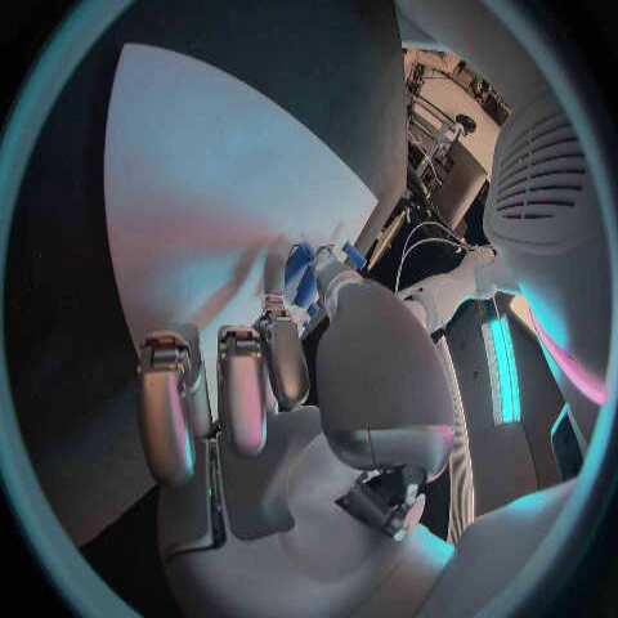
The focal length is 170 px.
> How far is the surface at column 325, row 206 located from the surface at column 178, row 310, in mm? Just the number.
140
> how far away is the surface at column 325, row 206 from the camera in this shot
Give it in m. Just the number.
0.154
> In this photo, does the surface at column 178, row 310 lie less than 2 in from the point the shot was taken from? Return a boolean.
False
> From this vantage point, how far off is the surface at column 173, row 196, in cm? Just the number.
5.1
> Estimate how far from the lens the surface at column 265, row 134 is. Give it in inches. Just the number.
2.6
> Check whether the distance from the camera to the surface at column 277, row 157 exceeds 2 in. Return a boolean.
True
